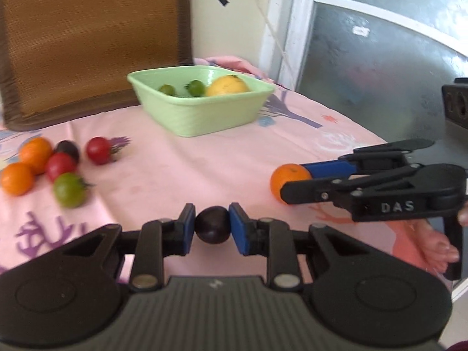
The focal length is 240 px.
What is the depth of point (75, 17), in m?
0.303
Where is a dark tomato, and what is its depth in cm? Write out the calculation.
Location: (212, 224)
Edges: (212, 206), (212, 244)
Size in pixels = 244 - 206 = 38 px
Real size ~ 2.3 cm
Distance = focal length * real size / size in pixels = 240 * 2.3 / 38 = 14.5 cm
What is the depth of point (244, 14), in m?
0.539
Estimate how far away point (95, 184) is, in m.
0.195
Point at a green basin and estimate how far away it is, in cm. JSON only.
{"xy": [206, 121], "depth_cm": 28.1}
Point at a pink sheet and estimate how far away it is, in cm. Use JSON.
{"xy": [158, 163], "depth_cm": 23.3}
